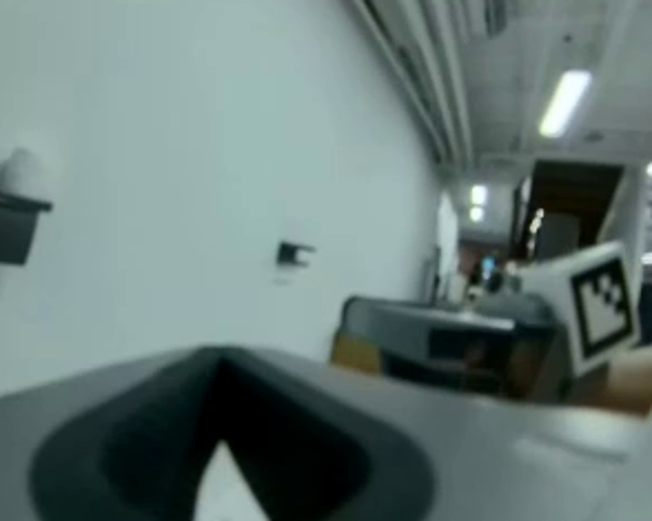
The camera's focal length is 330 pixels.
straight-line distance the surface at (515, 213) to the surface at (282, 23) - 488.8 cm.
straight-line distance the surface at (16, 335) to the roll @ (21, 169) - 37.4 cm.
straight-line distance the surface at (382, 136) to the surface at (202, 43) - 164.6 cm.
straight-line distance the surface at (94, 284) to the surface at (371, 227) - 186.6 cm.
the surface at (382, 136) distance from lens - 222.9 cm.
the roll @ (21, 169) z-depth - 39.2 cm.
